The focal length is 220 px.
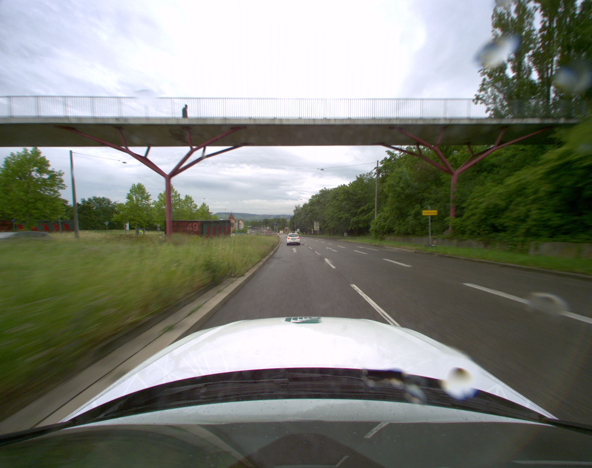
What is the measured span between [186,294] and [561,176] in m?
12.3

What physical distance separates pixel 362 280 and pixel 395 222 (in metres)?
18.7

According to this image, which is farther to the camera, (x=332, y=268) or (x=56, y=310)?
(x=332, y=268)

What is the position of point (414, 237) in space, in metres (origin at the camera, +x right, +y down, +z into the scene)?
(10.15, 0.40, 19.68)

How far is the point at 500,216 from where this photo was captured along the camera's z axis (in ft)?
37.5

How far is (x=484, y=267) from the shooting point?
353 inches

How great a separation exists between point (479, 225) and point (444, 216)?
4249 mm

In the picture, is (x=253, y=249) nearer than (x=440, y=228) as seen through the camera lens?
Yes

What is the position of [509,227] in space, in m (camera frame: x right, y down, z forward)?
(10.50, -0.26, 11.12)

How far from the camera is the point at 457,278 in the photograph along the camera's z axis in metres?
7.12

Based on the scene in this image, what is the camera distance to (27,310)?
2332mm

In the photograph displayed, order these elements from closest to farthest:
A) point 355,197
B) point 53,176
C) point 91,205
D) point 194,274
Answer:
point 194,274, point 53,176, point 355,197, point 91,205

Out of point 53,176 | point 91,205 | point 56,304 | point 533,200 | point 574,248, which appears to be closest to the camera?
point 56,304

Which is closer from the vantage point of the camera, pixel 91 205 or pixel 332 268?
pixel 332 268

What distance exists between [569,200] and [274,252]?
15.1 meters

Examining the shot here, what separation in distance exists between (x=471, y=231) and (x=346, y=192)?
3016 cm

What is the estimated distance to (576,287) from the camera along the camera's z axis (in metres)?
5.70

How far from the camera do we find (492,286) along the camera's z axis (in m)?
5.98

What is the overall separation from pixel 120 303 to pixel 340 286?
4.97 m

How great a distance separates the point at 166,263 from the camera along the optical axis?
17.9ft

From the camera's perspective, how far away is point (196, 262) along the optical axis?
5.79 m

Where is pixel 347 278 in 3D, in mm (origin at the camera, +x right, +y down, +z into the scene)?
(1601, 1505, 7430)

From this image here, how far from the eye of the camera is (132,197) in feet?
149
